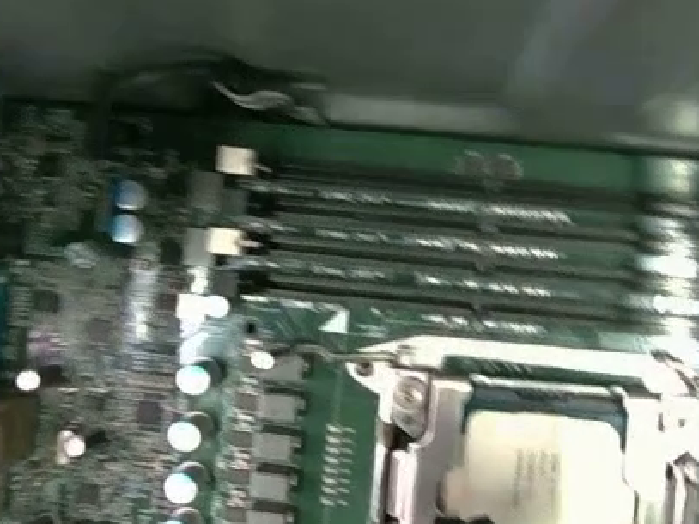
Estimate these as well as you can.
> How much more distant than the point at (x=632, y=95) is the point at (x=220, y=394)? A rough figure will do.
6 cm.
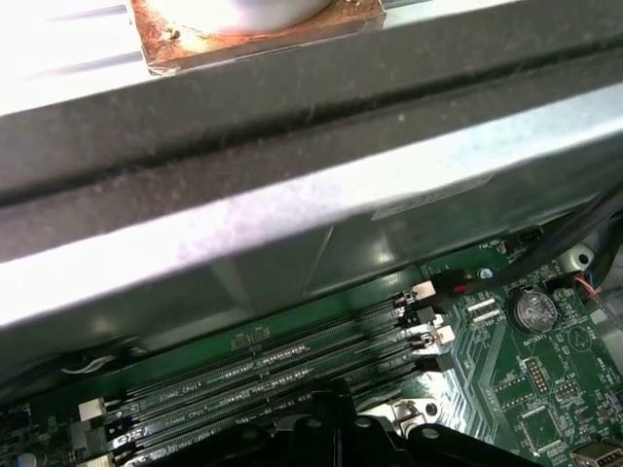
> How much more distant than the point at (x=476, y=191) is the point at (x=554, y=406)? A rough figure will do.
7 cm.
